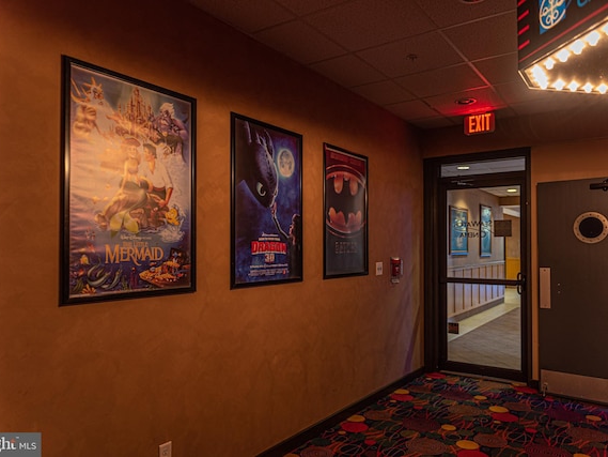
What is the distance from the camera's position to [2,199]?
82.2 inches

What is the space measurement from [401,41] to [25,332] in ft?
9.75

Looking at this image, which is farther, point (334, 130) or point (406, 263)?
point (406, 263)

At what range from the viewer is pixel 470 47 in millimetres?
3532

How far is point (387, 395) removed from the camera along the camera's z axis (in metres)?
5.05

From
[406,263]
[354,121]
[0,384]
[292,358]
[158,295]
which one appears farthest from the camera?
[406,263]

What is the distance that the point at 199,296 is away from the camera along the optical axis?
3013 mm

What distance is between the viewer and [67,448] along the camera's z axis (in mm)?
2318

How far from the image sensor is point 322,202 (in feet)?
13.8

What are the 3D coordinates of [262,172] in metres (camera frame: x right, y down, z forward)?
(-0.30, -0.41, 3.50)

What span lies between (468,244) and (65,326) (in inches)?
196

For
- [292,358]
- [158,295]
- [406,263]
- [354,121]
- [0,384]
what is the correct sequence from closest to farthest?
[0,384], [158,295], [292,358], [354,121], [406,263]

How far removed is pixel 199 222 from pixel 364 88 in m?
2.31

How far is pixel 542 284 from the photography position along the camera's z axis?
5278 millimetres

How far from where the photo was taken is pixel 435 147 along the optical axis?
596 centimetres

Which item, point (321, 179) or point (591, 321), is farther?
point (591, 321)

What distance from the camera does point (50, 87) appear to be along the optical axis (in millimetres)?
2272

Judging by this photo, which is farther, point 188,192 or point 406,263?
point 406,263

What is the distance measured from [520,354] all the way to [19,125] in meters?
5.59

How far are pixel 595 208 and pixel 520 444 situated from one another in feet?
8.56

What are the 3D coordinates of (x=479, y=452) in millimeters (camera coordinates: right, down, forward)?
(1366, 1740, 3707)

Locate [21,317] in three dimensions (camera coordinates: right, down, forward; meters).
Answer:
(-1.26, 0.40, 2.15)

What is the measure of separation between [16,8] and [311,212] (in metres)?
2.48
